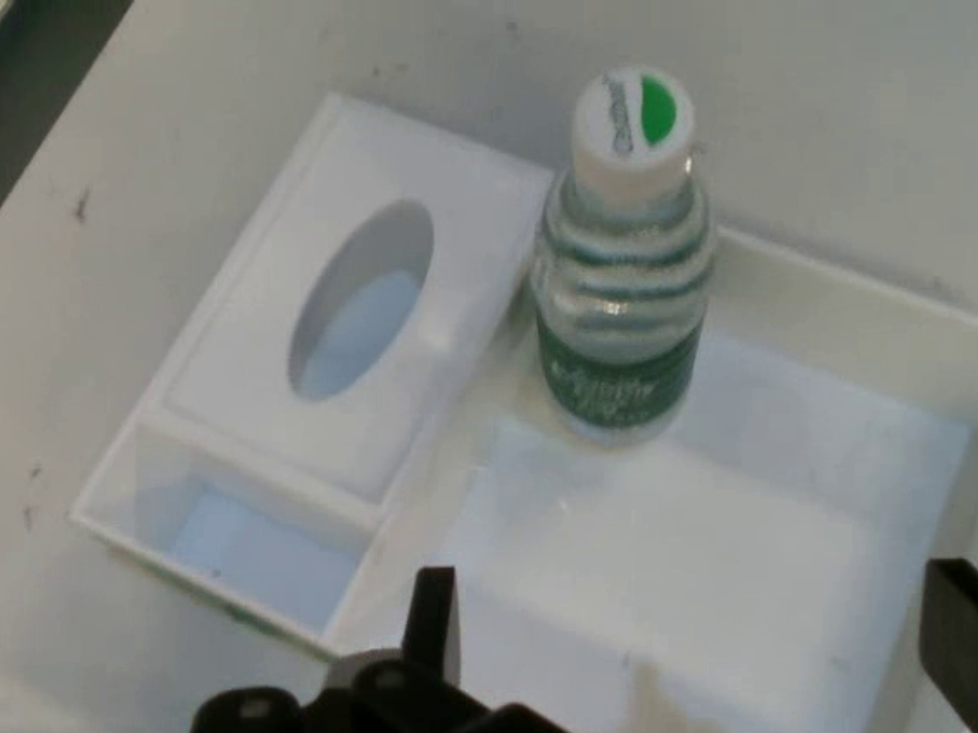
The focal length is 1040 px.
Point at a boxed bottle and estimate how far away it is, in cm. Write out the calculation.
Pixel: (621, 259)
Endpoints: (537, 234), (712, 263)
Size in pixels = √((712 − 537)² + (263 − 234)²) = 177 px
True size ≈ 5.5 cm
Distance = focal length × true size / size in pixels = 1040 × 5.5 / 177 = 32.3 cm
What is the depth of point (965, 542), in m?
0.411
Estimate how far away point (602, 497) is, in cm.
43.1
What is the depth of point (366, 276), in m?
0.465
